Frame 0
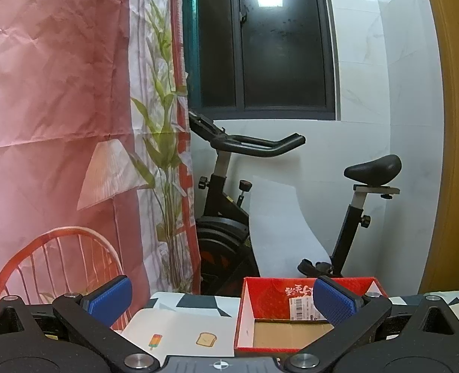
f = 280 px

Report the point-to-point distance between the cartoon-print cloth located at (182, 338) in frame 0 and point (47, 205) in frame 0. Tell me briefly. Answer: Approximately 41.4 cm.
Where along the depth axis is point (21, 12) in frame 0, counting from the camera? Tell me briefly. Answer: Close to 26.7 cm.
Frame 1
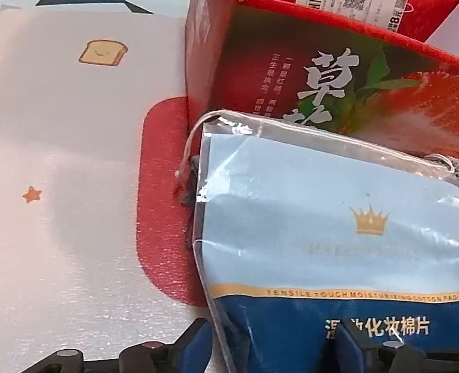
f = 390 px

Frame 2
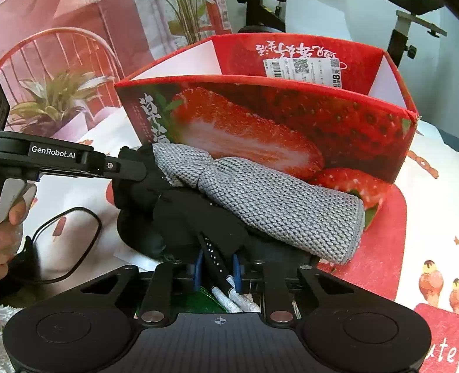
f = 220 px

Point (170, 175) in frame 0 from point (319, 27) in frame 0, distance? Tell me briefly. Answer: They're about 120.6 cm apart.
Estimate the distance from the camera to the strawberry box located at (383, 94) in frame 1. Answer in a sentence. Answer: The camera is 21.4 cm from the strawberry box located at (383, 94) in frame 1.
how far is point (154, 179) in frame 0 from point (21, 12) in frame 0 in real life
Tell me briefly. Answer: Around 56.9 cm, point to point.
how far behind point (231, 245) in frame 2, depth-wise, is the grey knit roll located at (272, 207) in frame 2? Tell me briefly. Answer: Around 2.9 cm deeper.
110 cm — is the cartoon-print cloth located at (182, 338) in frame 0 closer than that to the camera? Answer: yep
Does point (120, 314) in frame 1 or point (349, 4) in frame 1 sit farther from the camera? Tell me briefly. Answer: Point (349, 4) in frame 1, by depth.
